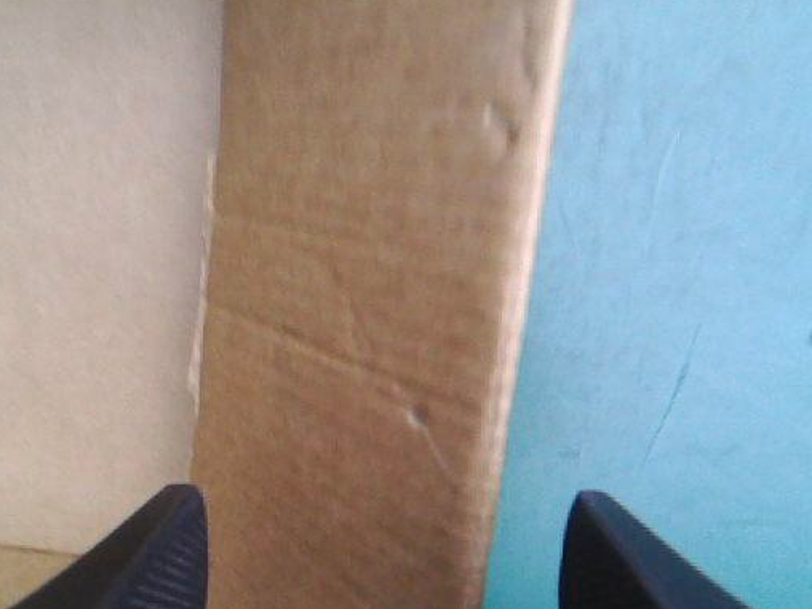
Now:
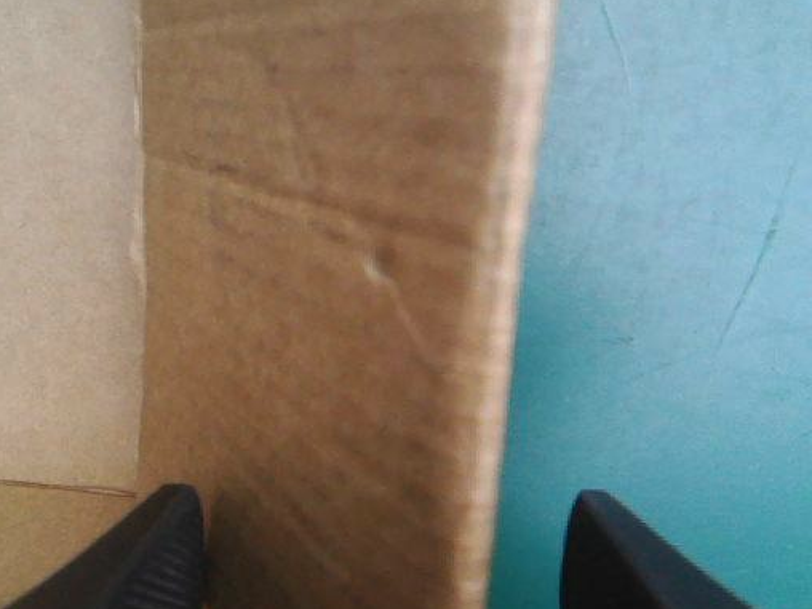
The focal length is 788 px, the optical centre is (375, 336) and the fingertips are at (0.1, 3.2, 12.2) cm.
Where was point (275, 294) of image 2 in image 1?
[332, 425]
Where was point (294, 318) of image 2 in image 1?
[348, 443]
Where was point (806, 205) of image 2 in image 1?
[707, 357]
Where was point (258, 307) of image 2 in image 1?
[316, 432]
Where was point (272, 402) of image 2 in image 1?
[325, 499]
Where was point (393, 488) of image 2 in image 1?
[422, 559]
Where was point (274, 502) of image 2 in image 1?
[324, 570]
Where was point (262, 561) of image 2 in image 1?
out of view
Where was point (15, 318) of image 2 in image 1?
[95, 420]
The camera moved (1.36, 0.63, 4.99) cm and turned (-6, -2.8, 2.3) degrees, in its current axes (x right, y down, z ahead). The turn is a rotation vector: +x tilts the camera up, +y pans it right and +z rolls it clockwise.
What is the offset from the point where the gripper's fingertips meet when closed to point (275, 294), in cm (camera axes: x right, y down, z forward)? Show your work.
Match in image 1: (332, 425)
Lens distortion: small
Without the rotation = (332, 425) rotated by (6, 2.8, -2.3) degrees = (373, 343)
Shift in x = 373 - 275 = 98 px
Pixels from centre = 373 - 375 = -2 px
Depth = (focal length · move right - pixels from centre · move ahead) / shift = (788 · 1.36 - (-2) · 4.99) / 98 = (1071.68 - (-9.98)) / 98 = 1081.66 / 98 = 11.0 cm
Right of the camera = (x - centre x) · depth / focal length = (275 - 375) · 11.0 / 788 = -1.4 cm
Down from the camera = (y - centre y) · depth / focal length = (294 - 336) · 11.0 / 788 = -0.6 cm
Offset = (right, down, depth) - fingertips = (-1.4, -0.6, 11.0) - (0.1, 3.2, 12.2) = (-1.5, -3.8, -1.2) cm
Between the fingers? no
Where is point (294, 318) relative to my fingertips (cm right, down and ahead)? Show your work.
Match in image 1: (348, 443)
Lens distortion: small
Without the rotation = (348, 443) rotated by (6, 2.8, -2.3) degrees = (389, 360)
Shift in x = 389 - 294 = 95 px
Pixels from centre = 389 - 375 = 14 px
Depth = (focal length · move right - pixels from centre · move ahead) / shift = (788 · 1.36 - 14 · 4.99) / 95 = (1071.68 - 69.86) / 95 = 1001.82 / 95 = 10.5 cm
Right of the camera = (x - centre x) · depth / focal length = (294 - 375) · 10.5 / 788 = -1.1 cm
Down from the camera = (y - centre y) · depth / focal length = (318 - 336) · 10.5 / 788 = -0.2 cm
Offset = (right, down, depth) - fingertips = (-1.1, -0.2, 10.5) - (0.1, 3.2, 12.2) = (-1.2, -3.4, -1.7) cm
Between the fingers? no
